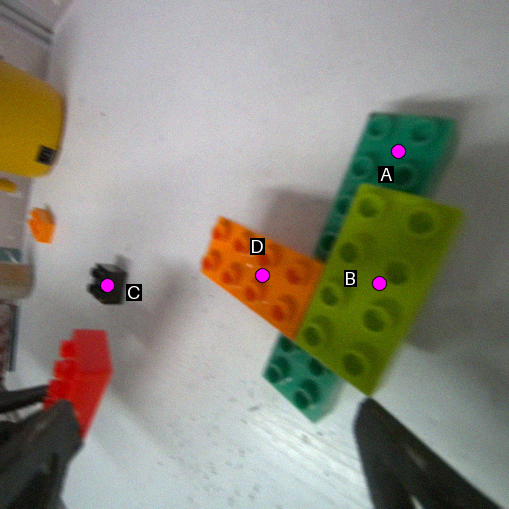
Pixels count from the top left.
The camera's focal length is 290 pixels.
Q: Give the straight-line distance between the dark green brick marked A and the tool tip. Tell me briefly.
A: Around 11.6 cm to the dark green brick marked A.
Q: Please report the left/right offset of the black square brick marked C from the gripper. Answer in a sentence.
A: My estimate is 10.5 cm left.
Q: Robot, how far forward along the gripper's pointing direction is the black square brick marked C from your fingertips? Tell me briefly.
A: 17.0 cm or so.
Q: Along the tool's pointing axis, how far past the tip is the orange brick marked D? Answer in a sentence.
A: That'd be 5.2 cm.
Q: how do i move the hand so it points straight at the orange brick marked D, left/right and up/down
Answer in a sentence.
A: You'd go 2.1 cm right and 2.0 cm up.
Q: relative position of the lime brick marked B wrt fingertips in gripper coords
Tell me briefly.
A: 5.6 cm right, 3.5 cm up and 2.1 cm forward, gripper frame.
